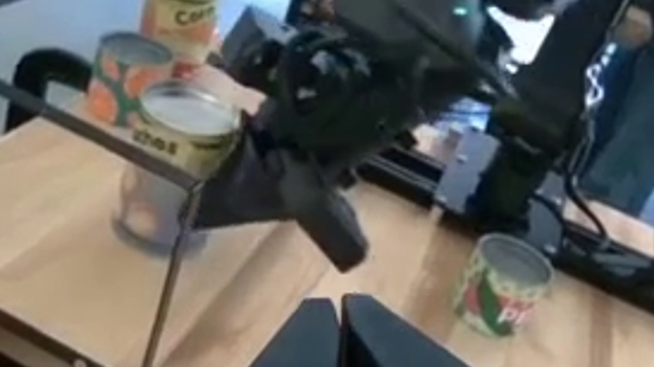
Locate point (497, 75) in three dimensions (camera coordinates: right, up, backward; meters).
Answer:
(0.089, 0.057, -0.420)

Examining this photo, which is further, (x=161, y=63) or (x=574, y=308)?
(x=574, y=308)

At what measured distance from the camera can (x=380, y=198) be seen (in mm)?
763

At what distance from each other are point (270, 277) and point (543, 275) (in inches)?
8.64

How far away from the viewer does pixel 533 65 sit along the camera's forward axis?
2.262 feet

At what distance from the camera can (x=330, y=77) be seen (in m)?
0.408

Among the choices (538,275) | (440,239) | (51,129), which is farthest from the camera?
(440,239)

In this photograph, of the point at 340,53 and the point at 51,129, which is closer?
the point at 340,53

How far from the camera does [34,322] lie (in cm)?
42.2

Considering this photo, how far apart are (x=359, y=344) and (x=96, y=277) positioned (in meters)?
0.409

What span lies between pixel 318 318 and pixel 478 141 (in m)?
0.796

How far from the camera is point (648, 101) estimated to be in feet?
6.890

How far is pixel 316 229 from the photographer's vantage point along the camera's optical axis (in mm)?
390

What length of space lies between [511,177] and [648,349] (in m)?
0.191

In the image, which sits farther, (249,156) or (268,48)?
(249,156)

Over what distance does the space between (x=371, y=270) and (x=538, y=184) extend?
200 millimetres

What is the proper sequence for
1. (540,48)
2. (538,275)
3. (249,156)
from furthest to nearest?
(540,48)
(538,275)
(249,156)

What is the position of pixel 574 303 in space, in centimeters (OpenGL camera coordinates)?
(22.3, -11.0, -72.2)

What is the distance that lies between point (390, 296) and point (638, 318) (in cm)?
26.0

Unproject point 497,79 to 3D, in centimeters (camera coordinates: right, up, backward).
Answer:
(8.9, 5.5, -42.0)

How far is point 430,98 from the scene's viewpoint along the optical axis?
421mm

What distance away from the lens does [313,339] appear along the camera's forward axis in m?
0.089

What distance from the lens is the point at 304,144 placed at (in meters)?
0.430
